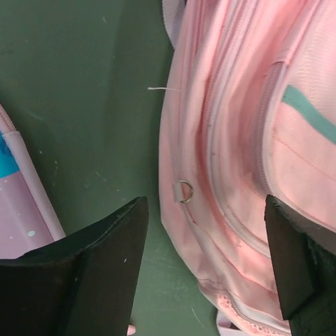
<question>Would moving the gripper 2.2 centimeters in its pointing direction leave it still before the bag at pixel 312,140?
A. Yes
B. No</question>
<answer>A.</answer>
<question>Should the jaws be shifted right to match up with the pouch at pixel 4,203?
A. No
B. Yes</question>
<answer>A.</answer>
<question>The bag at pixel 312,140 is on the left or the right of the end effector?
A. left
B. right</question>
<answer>B.</answer>
